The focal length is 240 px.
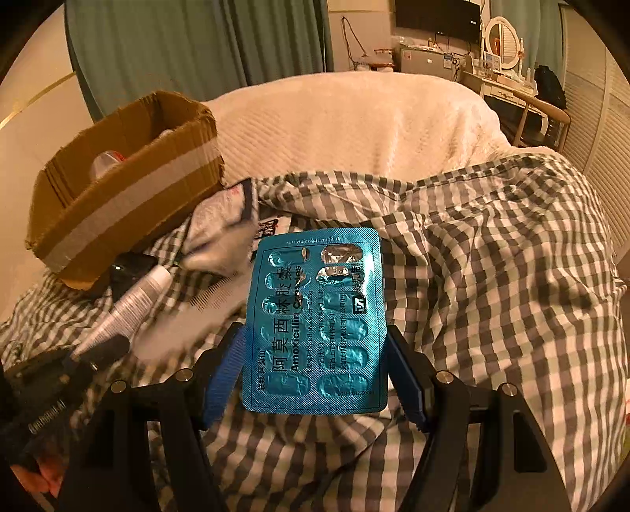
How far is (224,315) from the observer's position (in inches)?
8.28

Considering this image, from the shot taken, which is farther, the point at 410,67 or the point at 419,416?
the point at 410,67

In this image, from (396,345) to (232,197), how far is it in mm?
217

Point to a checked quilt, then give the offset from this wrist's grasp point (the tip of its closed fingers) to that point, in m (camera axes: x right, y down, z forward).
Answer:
(492,276), offset (0.131, -0.026, 0.016)

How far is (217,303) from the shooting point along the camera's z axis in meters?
0.217

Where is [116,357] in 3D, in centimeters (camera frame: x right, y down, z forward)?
(-14.6, 7.0, 12.3)

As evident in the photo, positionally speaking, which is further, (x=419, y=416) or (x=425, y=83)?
(x=425, y=83)

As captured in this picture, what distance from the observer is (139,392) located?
0.200ft

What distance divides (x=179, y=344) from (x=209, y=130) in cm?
24.5

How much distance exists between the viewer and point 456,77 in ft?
4.048

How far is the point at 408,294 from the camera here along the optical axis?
189 millimetres

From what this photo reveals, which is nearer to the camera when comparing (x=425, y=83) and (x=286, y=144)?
(x=286, y=144)

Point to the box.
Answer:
(118, 197)

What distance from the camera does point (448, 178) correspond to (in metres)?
0.239

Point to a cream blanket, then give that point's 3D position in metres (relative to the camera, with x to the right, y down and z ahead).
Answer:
(354, 130), at (0.063, -0.208, 0.338)

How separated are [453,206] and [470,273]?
0.256 feet

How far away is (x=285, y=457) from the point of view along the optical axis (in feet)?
0.418

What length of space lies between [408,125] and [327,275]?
0.356m

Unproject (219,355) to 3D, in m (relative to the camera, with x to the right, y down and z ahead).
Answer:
(-0.037, 0.036, 0.084)

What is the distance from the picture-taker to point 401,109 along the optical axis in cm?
35.3
